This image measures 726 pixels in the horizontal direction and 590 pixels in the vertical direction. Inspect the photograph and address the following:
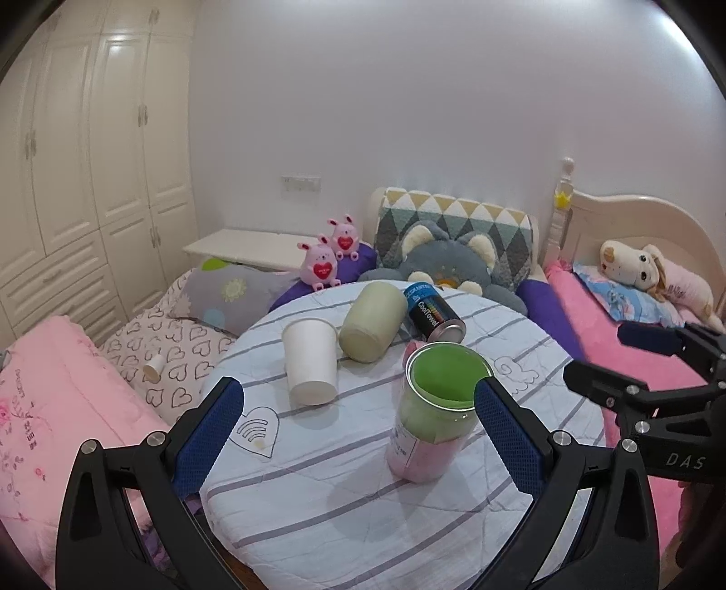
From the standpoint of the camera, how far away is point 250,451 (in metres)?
0.241

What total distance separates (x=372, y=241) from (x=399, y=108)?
2.077 feet

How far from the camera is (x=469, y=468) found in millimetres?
232

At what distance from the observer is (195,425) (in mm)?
73

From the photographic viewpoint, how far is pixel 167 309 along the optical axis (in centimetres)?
116.8

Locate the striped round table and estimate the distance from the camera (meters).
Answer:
(345,513), 0.194 meters

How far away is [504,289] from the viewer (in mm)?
899

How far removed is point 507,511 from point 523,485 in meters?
0.208

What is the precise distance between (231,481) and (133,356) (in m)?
1.054

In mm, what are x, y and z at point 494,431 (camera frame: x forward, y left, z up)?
(88, -52, -51)

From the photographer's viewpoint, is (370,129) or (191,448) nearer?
(191,448)

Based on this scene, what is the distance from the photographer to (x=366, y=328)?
349 millimetres

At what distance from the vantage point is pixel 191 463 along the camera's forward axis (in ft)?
0.208

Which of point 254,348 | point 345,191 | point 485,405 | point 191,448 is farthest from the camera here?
point 345,191

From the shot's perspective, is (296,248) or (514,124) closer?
(514,124)

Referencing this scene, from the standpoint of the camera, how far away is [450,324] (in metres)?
0.366

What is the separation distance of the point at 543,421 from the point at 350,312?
0.984ft

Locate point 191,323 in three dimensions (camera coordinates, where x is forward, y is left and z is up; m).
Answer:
(1.091, 0.736, -0.116)
